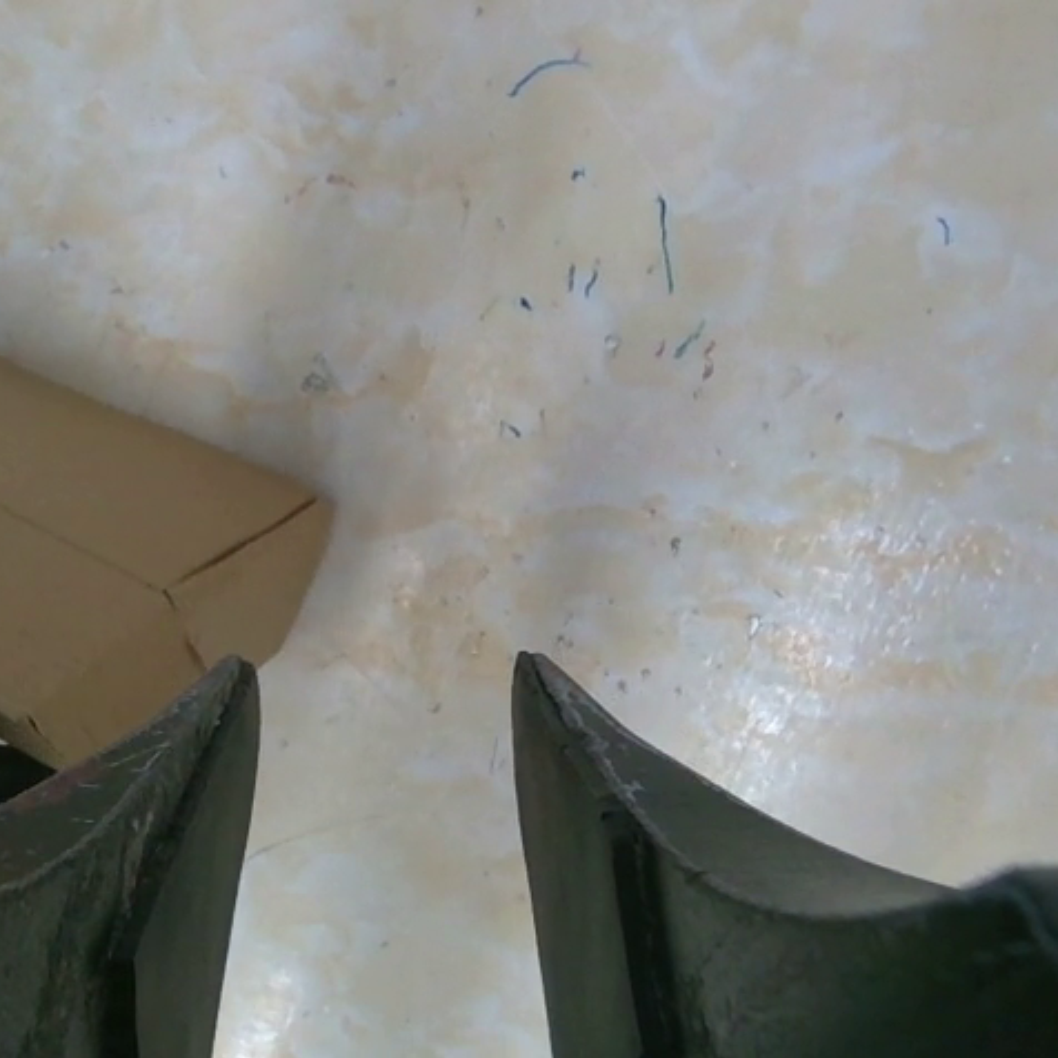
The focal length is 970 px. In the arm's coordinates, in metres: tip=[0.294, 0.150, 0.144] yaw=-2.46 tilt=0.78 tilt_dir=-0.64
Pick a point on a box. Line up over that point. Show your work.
Box: at (12, 543)
Going straight down, the gripper lands at: (498, 560)
Offset right in the image ≈ -0.085 m
Offset up in the image ≈ 0.014 m
Image right, in the arm's axes = (cos(yaw), sin(yaw)) = (cos(-2.46), sin(-2.46)) = (-0.777, -0.630)
Image up, in the arm's axes = (-sin(yaw), cos(yaw)) = (0.630, -0.777)
Move = offset right × image right + offset up × image up = -0.085 × (-0.777, -0.630) + 0.014 × (0.630, -0.777) = (0.075, 0.043) m
New position = tip + move = (0.294, 0.150) + (0.075, 0.043) = (0.369, 0.193) m
Distance to move = √(0.075² + 0.043²) = 0.086 m
Already lined up (within 0.02 m)? 0.086 ≥ 0.02, so no
